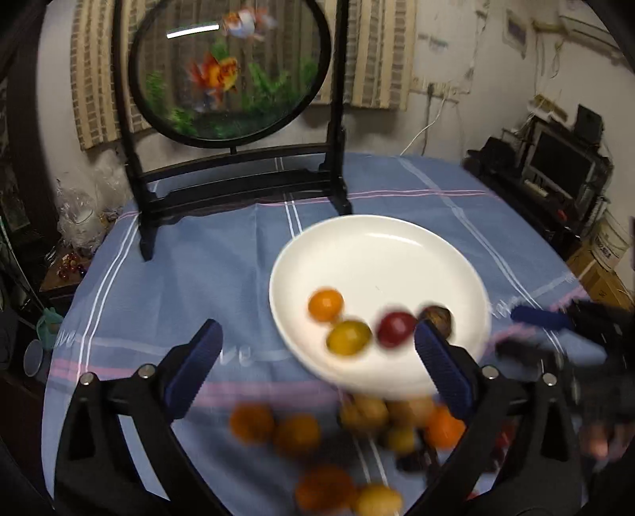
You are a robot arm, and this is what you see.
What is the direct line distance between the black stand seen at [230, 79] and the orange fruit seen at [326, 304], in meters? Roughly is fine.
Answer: 0.33
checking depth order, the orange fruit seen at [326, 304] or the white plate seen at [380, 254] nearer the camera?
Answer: orange fruit
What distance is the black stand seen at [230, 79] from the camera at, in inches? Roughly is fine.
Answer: 11
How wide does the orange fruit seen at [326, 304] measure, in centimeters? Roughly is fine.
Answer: 4
